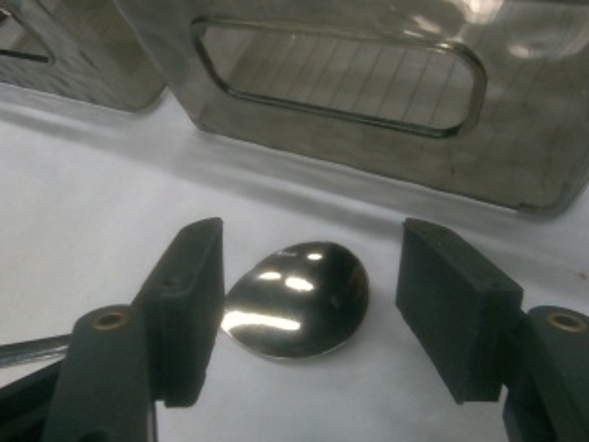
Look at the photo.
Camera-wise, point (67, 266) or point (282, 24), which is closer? Point (282, 24).
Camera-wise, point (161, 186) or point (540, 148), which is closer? Point (540, 148).
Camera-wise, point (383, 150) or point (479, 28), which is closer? Point (479, 28).
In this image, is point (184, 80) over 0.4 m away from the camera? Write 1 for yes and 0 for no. 0
